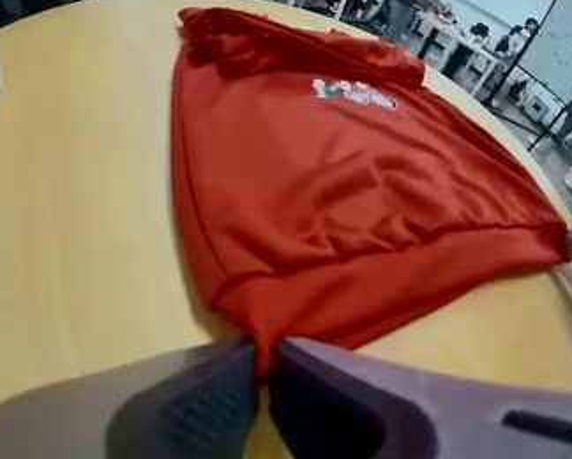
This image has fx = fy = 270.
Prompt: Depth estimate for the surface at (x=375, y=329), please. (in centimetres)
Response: Approx. 14.1 cm.

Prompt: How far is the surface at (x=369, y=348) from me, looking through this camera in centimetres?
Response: Approx. 13.9 cm.

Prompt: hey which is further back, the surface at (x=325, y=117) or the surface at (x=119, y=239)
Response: The surface at (x=325, y=117).

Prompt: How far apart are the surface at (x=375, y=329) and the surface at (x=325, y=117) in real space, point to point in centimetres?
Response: Approx. 18.1 cm.

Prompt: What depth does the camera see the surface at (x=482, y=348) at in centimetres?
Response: Approx. 14.5 cm.

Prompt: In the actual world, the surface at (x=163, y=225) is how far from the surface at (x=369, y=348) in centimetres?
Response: Approx. 13.2 cm.

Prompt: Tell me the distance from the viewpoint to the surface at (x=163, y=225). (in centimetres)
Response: Approx. 13.8 cm.

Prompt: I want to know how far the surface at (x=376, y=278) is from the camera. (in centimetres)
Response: Approx. 14.6 cm.

